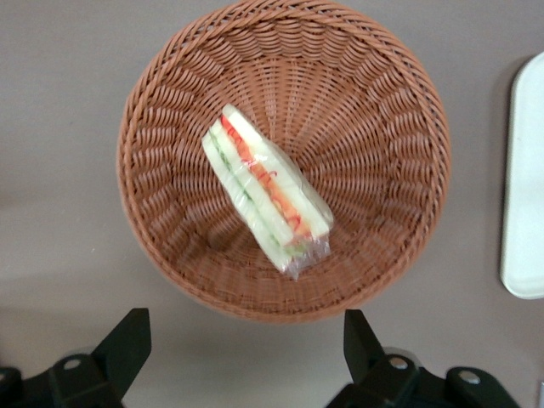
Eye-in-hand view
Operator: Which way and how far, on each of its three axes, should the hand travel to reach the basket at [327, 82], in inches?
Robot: Right by 2.5 in, up by 5.6 in and forward by 6.5 in
